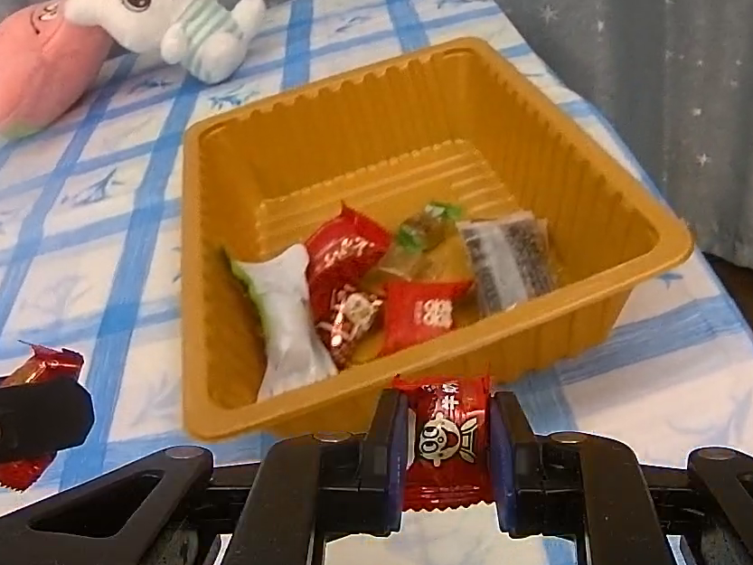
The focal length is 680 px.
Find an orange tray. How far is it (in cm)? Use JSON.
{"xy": [450, 124], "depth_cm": 46.9}
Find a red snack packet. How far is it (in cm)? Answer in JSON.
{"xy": [446, 475], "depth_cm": 12.7}
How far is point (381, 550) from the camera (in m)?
0.252
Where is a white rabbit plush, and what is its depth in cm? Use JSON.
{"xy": [155, 5], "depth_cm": 57.4}
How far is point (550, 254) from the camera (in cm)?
37.2
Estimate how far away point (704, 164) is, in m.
1.212
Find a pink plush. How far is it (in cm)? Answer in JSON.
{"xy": [39, 62], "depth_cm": 59.0}
